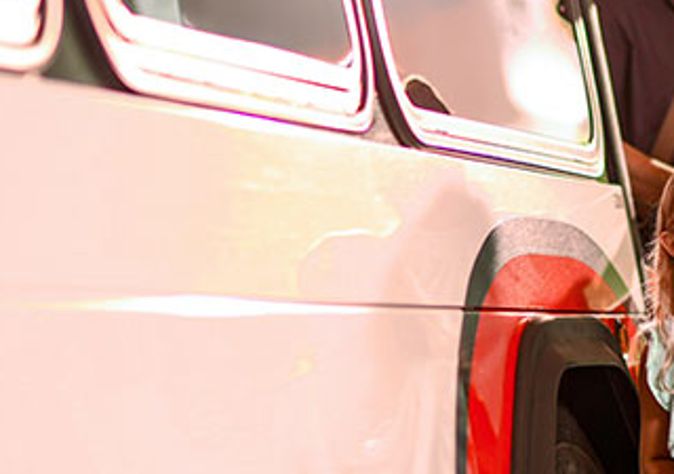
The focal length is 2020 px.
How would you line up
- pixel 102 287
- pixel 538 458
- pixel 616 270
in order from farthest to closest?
1. pixel 616 270
2. pixel 538 458
3. pixel 102 287

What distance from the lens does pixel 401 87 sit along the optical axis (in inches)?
148

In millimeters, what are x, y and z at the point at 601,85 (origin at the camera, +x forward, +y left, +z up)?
(5029, -656, 376)

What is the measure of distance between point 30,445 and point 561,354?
1886mm

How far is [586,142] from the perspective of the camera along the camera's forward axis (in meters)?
4.81

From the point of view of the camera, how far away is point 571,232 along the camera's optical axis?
449 centimetres

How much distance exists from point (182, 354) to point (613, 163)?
2.34m

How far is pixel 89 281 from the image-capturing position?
266 cm

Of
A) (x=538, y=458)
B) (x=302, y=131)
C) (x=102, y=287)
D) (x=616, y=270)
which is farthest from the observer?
(x=616, y=270)

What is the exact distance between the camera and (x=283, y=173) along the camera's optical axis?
322 cm

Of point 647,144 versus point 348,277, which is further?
point 647,144

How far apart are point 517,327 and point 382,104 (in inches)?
24.6

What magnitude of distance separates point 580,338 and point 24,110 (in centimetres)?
199

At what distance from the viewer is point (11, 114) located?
8.53 feet

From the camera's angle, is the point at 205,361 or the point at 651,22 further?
the point at 651,22

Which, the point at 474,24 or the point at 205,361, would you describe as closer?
the point at 205,361

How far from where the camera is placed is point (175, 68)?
3.01 m

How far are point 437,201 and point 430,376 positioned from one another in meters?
0.37

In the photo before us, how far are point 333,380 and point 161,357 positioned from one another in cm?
53

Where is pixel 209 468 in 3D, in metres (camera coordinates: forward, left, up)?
(2.82, 0.18, -0.32)

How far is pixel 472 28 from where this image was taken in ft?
14.0

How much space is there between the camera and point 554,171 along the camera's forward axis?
4.50 meters

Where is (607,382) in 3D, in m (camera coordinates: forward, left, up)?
(4.66, -0.63, -0.34)
